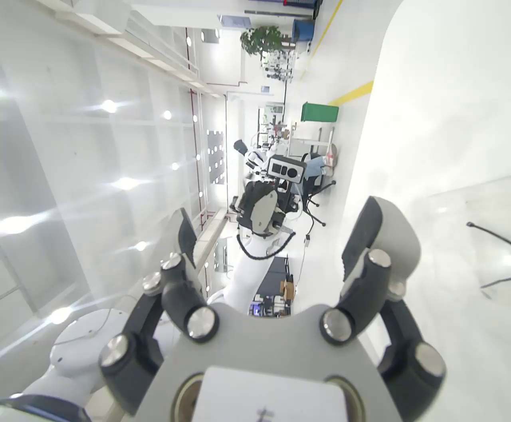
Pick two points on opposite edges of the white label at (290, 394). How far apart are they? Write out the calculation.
Real size ≈ 3.5 cm
Edges: (199, 394), (343, 394)
Size in pixels = 343 - 199 = 144 px
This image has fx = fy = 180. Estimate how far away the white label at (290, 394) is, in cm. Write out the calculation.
Distance from the camera = focal length · real size / size in pixels = 180 · 3.5 / 144 = 4.4 cm
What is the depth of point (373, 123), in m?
0.383
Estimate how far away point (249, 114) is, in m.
6.781
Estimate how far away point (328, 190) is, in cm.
261.7
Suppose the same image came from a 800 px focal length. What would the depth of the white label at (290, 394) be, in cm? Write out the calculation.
Distance from the camera = focal length · real size / size in pixels = 800 · 3.5 / 144 = 19.4 cm
